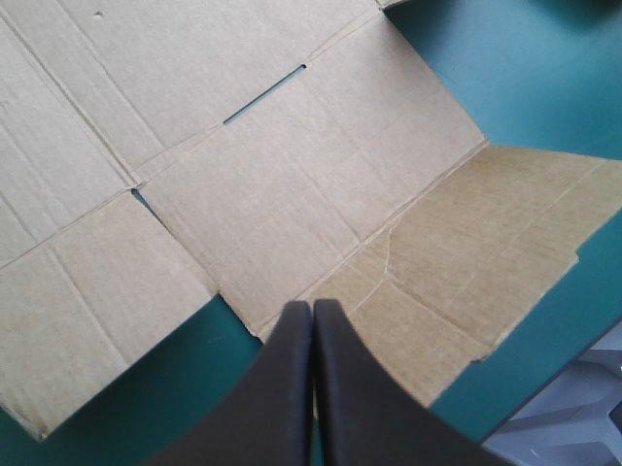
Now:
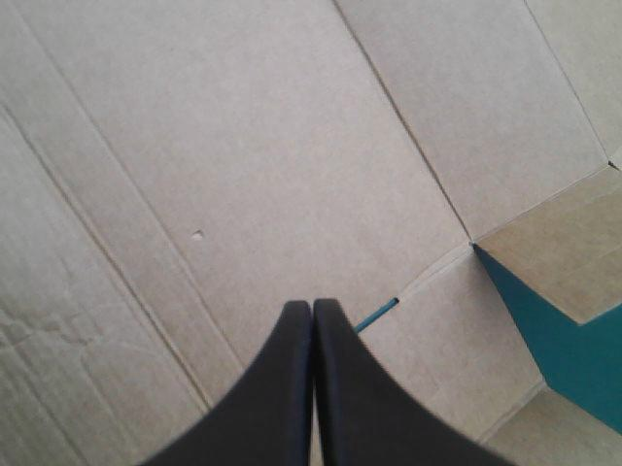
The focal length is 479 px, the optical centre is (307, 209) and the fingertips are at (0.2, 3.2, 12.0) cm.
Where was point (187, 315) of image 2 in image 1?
[94, 85]
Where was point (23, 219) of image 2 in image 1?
out of view
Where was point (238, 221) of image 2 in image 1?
[134, 1]
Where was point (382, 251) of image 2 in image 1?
[282, 21]
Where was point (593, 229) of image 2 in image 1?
out of view
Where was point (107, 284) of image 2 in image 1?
[20, 60]
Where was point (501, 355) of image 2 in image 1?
[430, 114]
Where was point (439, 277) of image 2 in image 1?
[348, 41]
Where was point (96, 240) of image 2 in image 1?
[9, 23]
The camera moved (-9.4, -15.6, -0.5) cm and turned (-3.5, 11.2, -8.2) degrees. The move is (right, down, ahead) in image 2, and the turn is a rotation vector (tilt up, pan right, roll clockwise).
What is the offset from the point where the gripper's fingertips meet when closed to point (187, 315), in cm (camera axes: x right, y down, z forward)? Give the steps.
Match in image 1: (94, 85)
Lens distortion: small
Corrected for the turn = (94, 85) rotated by (3.5, -11.2, 8.2) degrees = (-10, -4)
Disparity in y = -4 - 315 = -319 px
Pixels from centre = -4 - 209 = -213 px
Depth = (focal length * move down - pixels from centre * move ahead) / disparity = (479 * (-15.6) - (-213) * (-0.5)) / (-319) = (-7472.4 - 106.5) / (-319) = -7578.9 / (-319) = 23.8 cm
Right of the camera = (x - centre x) * depth / focal length = (187 - 307) * 23.8 / 479 = -6.0 cm
Down from the camera = (y - centre y) * depth / focal length = (315 - 209) * 23.8 / 479 = 5.3 cm
Offset = (right, down, depth) - fingertips = (-6.0, 5.3, 23.8) - (0.2, 3.2, 12.0) = (-6.2, 2.1, 11.8) cm
Would closing now pinch that exact spot? no
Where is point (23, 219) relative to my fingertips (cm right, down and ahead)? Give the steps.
Match in image 1: out of view, so can't triangulate
Depth: about 21.8 cm
Right of the camera: about -12.7 cm
Down from the camera: about 0.5 cm
Offset = (right, down, depth) - fingertips = (-12.7, 0.5, 21.8) - (0.2, 3.2, 12.0) = (-12.9, -2.7, 9.8) cm
Would closing now pinch that exact spot? no
